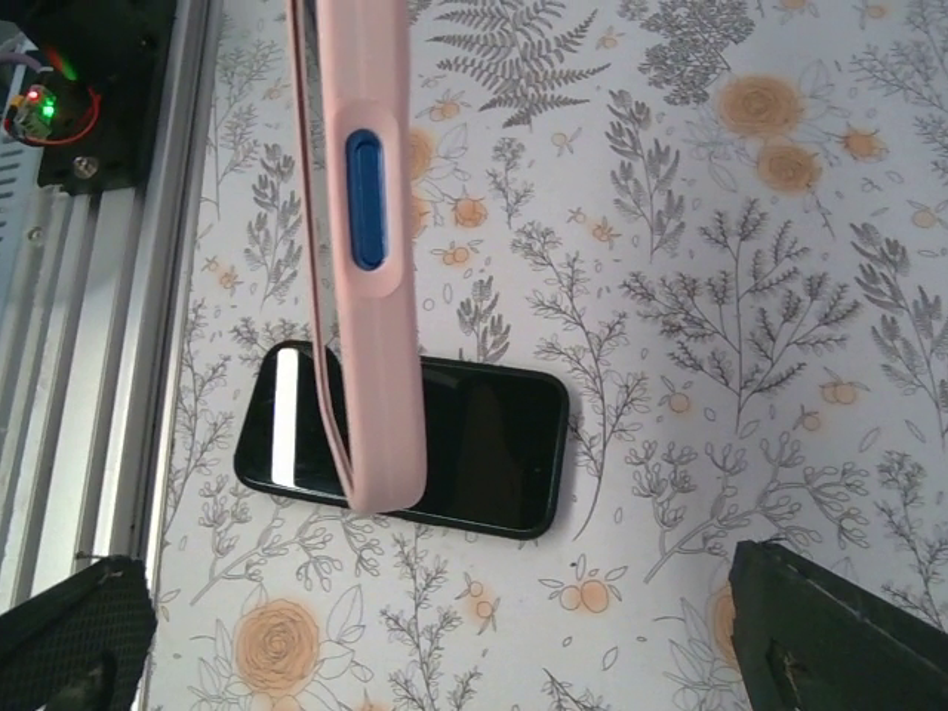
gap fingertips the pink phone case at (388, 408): 0.028 m
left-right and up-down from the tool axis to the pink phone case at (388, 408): left by 0.009 m, up by 0.024 m
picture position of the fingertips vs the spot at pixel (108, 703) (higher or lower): higher
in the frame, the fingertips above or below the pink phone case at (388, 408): below
